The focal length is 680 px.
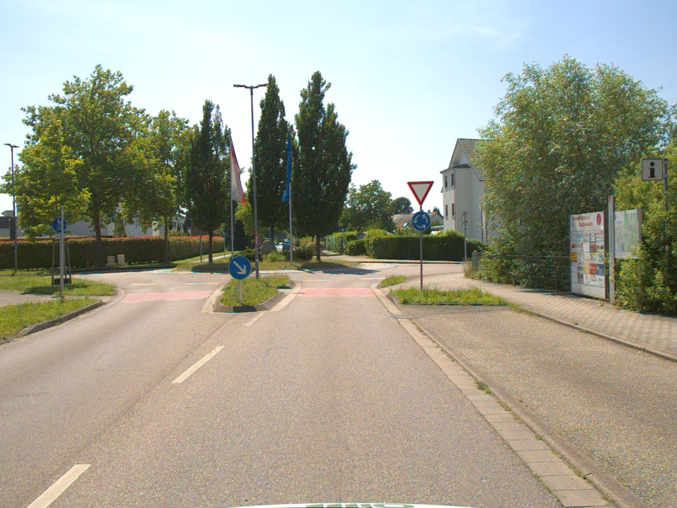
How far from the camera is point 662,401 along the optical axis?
675cm

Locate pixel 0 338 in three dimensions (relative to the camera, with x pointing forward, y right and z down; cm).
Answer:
(1291, -645, 154)

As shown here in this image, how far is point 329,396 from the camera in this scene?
7.20m

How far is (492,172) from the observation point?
75.4ft

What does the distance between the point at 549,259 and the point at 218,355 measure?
49.2 ft

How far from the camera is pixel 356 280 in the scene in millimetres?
30950

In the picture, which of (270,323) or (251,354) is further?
(270,323)

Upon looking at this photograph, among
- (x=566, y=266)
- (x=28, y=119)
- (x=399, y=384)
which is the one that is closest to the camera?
(x=399, y=384)

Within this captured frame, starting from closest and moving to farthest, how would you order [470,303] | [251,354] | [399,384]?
[399,384] < [251,354] < [470,303]

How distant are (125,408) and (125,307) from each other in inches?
545

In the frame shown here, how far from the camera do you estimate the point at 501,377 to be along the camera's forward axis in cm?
827

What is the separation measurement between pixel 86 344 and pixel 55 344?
2.29 ft

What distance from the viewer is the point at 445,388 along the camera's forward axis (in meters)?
7.70

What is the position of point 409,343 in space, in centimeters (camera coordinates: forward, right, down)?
(1130, 117, 141)

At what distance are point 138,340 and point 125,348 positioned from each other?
0.95 meters

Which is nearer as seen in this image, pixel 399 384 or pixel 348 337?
pixel 399 384

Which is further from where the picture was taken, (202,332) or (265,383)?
(202,332)

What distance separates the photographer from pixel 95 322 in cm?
1600

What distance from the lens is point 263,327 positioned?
13.3 m

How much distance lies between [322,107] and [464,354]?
34.3 meters

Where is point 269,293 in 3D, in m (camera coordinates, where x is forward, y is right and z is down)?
(19.93, -2.03, 1.10)

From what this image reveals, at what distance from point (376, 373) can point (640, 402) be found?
10.0 ft

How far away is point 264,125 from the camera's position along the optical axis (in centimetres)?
4911
